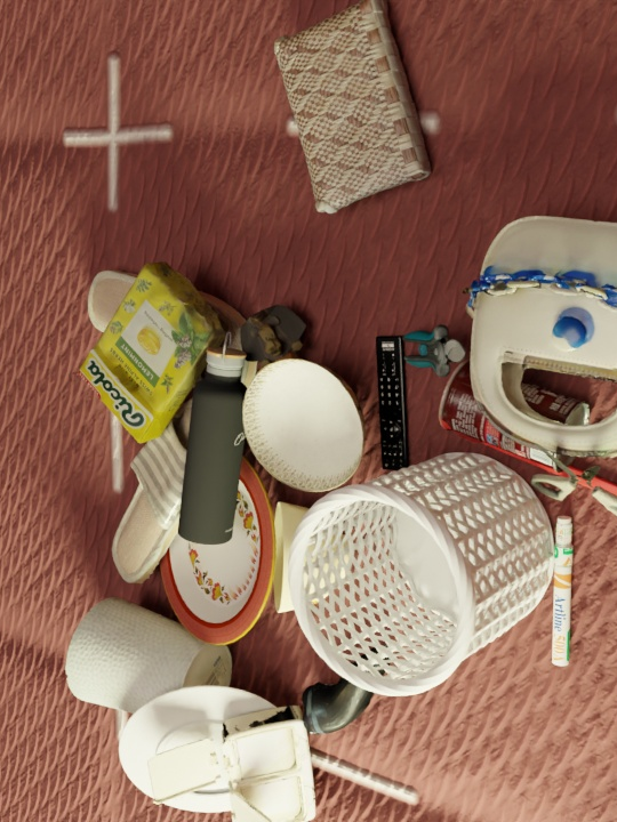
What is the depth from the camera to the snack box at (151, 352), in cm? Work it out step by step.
Opposite edges: (192, 284), (108, 409)
Actual size across the line of sight ≈ 17.0 cm
Apparent size = √((192 − 108)² + (409 − 284)²) = 151 px
Focal length ≈ 1050 px
Depth = focal length × actual size / apparent size = 1050 × 17.0 / 151 = 118.2 cm
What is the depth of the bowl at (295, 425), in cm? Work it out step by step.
Opposite edges: (302, 359), (302, 491)
Actual size across the line of sight ≈ 14.0 cm
Apparent size = 491 − 359 = 132 px
Depth = focal length × actual size / apparent size = 1050 × 14.0 / 132 = 111.4 cm
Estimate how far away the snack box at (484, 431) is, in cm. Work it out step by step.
Opposite edges: (448, 376), (567, 415)
Actual size across the line of sight ≈ 11.6 cm
Apparent size = √((567 − 448)² + (415 − 376)²) = 125 px
Depth = focal length × actual size / apparent size = 1050 × 11.6 / 125 = 97.4 cm
